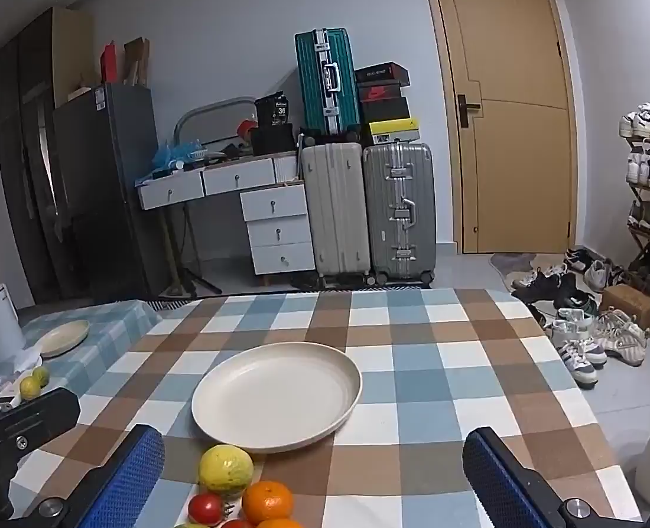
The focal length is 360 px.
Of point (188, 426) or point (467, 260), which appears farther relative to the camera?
point (467, 260)

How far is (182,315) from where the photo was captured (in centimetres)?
69.4

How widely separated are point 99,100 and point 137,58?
615mm

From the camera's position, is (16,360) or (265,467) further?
(16,360)

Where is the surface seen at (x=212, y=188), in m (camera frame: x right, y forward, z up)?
(-0.603, 1.892, 0.427)

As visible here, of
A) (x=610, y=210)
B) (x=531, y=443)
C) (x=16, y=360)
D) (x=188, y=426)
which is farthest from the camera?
(x=610, y=210)

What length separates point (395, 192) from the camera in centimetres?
178.8

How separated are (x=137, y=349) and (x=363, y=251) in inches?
58.12

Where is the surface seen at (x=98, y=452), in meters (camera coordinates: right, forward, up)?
(-0.270, 0.324, -0.211)

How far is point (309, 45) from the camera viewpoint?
1.658 meters

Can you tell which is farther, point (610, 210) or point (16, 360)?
point (610, 210)

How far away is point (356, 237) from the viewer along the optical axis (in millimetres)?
1908

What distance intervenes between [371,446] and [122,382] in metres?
0.389

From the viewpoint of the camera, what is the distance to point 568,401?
33.1 cm

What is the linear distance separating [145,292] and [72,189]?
88.7 centimetres

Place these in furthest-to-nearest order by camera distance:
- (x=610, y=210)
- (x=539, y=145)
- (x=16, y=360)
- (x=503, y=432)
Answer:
(x=539, y=145) → (x=610, y=210) → (x=16, y=360) → (x=503, y=432)

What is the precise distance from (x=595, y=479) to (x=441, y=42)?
2433 mm

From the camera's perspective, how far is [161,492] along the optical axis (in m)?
0.271

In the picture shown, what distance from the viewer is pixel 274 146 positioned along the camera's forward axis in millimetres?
1871

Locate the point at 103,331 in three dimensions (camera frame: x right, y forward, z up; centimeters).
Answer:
(-63.3, 88.4, -16.7)

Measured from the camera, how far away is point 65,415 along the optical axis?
0.115 m

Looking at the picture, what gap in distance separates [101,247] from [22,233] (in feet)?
3.297

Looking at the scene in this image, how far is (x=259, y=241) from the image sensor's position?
6.511 feet
